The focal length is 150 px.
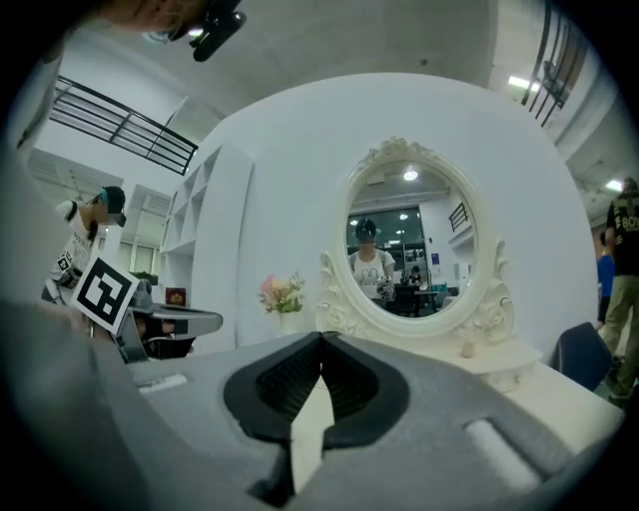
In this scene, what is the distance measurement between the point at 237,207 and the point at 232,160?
0.305 meters

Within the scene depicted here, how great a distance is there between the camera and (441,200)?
43.3cm

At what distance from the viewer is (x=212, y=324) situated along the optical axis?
0.542 feet

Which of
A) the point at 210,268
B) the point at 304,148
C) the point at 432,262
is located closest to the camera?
the point at 432,262

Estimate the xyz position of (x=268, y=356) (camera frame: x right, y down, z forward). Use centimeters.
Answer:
(-2.7, 5.2, 6.7)

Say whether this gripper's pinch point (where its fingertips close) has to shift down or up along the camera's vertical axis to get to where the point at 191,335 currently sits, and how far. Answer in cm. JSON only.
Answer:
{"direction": "down", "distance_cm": 4.7}

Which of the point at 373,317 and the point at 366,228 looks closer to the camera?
the point at 373,317

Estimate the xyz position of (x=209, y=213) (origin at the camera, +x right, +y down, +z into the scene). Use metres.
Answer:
(-0.563, -0.219, 0.645)

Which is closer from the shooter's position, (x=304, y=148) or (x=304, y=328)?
(x=304, y=328)

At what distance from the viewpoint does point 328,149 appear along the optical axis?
2.154ft

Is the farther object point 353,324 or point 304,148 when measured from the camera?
point 304,148

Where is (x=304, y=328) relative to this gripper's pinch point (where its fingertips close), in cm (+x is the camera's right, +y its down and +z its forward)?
(-5.9, 23.6, 45.7)

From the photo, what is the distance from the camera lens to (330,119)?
692 millimetres

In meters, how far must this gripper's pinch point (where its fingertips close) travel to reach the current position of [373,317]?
0.386

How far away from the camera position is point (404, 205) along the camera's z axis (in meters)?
0.490

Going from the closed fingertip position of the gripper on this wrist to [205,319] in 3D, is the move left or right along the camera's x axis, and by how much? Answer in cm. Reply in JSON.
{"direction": "left", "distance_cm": 14.2}

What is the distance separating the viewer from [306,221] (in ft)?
2.104

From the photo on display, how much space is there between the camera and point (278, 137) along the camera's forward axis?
2.833 ft

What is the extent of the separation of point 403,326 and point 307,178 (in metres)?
0.725

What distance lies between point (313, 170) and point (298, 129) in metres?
0.427

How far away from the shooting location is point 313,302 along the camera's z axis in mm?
568

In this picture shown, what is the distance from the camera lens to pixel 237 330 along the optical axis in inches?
28.70

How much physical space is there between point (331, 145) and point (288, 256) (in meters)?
0.594

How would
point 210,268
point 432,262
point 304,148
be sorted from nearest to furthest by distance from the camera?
point 432,262 → point 210,268 → point 304,148

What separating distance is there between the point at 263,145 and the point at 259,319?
3.808ft

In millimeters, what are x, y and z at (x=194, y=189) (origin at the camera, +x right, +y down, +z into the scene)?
(-830, -442, 769)

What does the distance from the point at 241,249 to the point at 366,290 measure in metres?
0.707
